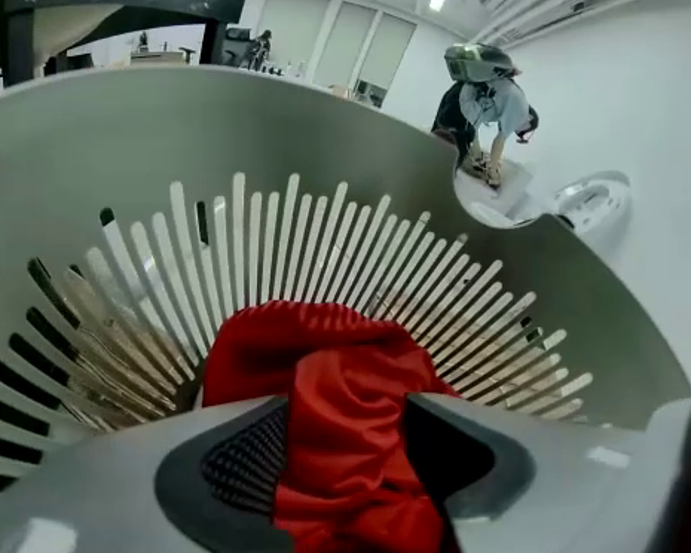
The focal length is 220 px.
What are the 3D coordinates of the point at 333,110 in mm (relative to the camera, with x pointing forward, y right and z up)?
(136, -9, 114)

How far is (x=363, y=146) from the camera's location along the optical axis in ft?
0.528

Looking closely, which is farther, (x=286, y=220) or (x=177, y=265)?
(x=286, y=220)

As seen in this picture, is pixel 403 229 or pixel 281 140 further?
pixel 403 229

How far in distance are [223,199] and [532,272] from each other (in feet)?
0.810

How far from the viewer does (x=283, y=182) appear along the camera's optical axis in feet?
0.515

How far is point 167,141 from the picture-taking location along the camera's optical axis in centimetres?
8.8

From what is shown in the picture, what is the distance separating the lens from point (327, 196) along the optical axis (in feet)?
0.595

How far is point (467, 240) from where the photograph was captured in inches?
7.54

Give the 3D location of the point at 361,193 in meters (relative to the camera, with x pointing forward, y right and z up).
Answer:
(0.188, 0.014, 0.071)

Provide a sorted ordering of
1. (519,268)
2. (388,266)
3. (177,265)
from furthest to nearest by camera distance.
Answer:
(388,266) → (519,268) → (177,265)

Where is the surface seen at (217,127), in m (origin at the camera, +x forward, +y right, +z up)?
(0.104, -0.072, 0.084)

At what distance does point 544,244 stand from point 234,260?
25.5 cm

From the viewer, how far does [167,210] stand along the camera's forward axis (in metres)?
0.110

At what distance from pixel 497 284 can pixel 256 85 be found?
0.776 ft

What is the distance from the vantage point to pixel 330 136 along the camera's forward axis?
0.148 meters

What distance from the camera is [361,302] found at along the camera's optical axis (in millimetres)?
259

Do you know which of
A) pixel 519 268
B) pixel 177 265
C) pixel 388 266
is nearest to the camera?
pixel 177 265

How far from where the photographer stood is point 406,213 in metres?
0.200

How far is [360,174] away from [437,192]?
7.0 cm

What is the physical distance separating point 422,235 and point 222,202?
17.1 cm

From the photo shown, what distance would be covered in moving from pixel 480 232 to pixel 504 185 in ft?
5.871
